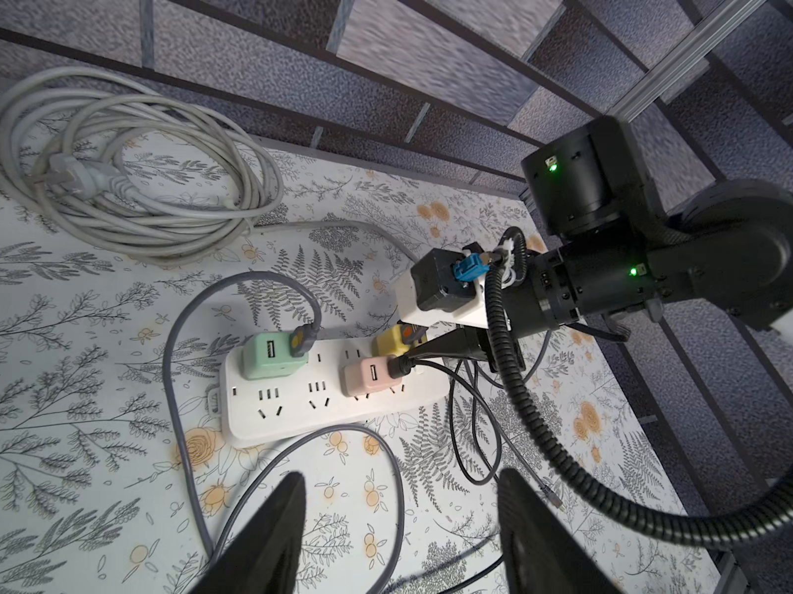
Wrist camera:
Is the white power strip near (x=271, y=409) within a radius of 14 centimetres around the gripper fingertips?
nope
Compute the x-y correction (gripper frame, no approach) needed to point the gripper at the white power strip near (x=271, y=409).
left 10.3 centimetres; down 11.4 centimetres
